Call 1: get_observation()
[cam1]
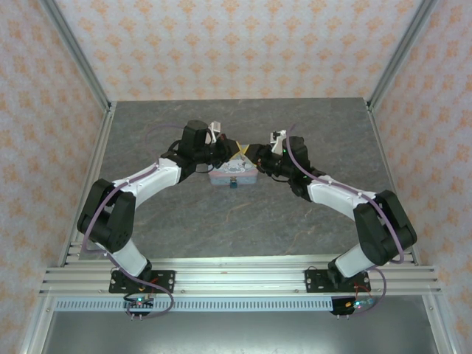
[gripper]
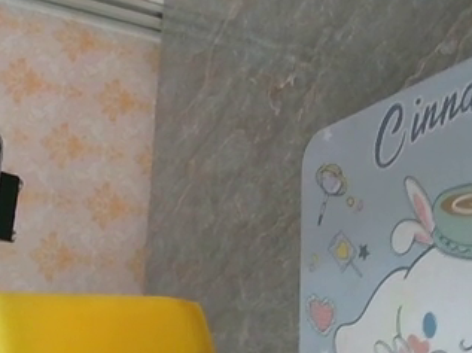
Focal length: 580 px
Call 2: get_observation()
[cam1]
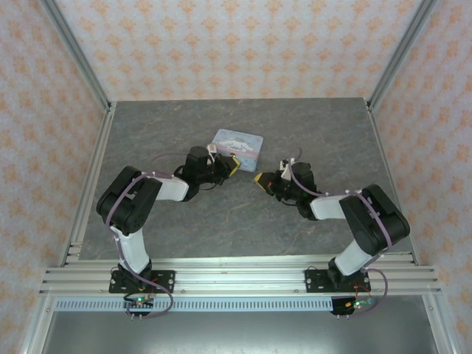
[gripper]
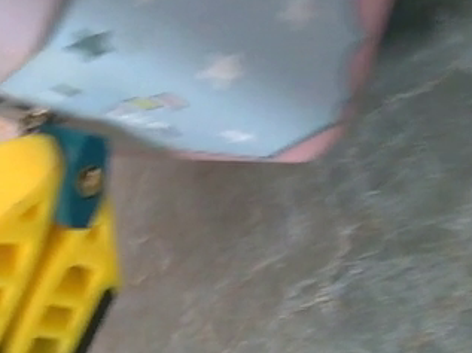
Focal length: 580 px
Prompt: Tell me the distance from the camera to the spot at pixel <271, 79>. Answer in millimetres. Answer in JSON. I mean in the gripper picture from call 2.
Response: {"result_mm": 113}

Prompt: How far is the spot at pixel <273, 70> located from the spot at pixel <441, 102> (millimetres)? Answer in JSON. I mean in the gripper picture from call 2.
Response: {"result_mm": 54}

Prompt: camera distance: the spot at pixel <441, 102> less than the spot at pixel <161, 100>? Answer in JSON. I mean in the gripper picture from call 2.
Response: {"result": false}

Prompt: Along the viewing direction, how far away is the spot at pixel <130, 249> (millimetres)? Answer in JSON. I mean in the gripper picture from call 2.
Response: {"result_mm": 346}

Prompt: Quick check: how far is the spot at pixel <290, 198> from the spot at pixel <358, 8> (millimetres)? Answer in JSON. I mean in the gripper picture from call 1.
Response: {"result_mm": 129}

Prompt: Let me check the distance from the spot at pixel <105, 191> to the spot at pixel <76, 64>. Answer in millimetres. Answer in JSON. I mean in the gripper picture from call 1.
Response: {"result_mm": 168}

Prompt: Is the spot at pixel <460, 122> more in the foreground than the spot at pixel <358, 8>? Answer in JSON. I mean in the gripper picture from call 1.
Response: {"result": true}

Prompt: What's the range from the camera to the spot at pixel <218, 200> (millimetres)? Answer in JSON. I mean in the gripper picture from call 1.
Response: {"result_mm": 516}

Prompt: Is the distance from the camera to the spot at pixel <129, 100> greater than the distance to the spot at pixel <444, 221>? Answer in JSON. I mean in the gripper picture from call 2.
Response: {"result": false}

